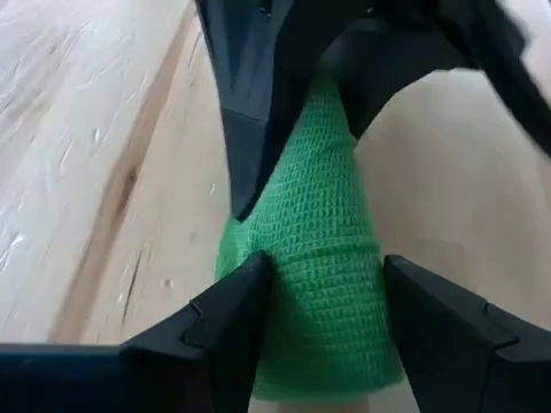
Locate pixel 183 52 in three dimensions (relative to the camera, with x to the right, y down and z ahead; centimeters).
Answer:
(-4.4, -7.3, 17.7)

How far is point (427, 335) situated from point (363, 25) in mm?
89

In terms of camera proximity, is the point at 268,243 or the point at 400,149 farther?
the point at 400,149

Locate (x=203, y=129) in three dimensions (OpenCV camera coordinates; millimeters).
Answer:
(-30, -32, 157)

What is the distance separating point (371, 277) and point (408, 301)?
1.2cm

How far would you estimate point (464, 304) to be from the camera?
0.236 ft

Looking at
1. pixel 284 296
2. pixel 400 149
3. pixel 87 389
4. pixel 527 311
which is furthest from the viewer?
pixel 400 149

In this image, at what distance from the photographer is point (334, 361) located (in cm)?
8.9

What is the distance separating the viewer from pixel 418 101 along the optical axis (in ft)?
0.555

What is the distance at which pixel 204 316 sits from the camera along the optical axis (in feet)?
0.225

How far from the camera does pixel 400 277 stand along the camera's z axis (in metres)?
0.090

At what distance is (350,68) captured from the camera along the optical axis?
0.120m

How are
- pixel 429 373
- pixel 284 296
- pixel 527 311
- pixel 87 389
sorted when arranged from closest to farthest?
pixel 87 389 < pixel 429 373 < pixel 284 296 < pixel 527 311

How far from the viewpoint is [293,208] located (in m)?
0.103

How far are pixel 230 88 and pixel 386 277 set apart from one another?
6.7cm

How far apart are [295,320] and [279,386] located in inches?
0.68

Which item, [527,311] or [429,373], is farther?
[527,311]

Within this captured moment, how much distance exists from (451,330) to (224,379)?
42 mm

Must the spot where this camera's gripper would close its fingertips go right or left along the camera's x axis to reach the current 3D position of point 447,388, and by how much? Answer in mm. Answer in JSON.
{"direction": "right", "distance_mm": 20}

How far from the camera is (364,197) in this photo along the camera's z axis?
0.109 meters

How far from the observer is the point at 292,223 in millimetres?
102

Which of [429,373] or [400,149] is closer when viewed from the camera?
[429,373]

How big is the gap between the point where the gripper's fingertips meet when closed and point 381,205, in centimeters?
4.7

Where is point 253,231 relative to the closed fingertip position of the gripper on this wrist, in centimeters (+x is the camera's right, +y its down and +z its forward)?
(-2.0, -1.3, 0.1)

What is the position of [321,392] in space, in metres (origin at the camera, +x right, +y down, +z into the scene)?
(0.012, 0.046, 0.091)

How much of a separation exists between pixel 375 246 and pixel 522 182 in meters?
0.093

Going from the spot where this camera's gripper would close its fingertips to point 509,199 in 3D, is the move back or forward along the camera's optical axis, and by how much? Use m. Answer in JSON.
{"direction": "forward", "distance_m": 0.038}
